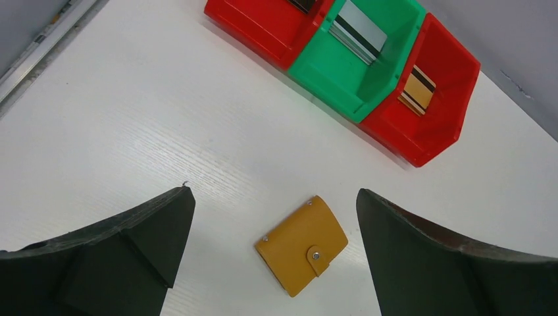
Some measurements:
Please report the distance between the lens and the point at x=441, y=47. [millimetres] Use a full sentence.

The point at x=441, y=47 appears at a camera distance of 424 mm.

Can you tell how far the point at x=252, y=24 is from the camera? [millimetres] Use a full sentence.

Seen from the camera, the point at x=252, y=24 lies at a depth of 338 mm.

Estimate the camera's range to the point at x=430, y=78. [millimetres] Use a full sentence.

The picture puts the point at x=430, y=78 at a depth of 475 mm.

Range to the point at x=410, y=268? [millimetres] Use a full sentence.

In this image, the depth of the point at x=410, y=268 is roughly 84 mm.

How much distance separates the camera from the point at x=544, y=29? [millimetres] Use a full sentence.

The point at x=544, y=29 has a depth from the camera of 486 mm.

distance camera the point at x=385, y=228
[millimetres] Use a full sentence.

In camera coordinates, the point at x=385, y=228 has a depth of 105 mm.

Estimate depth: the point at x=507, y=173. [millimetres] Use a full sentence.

In camera coordinates, the point at x=507, y=173 has a depth of 540 mm.

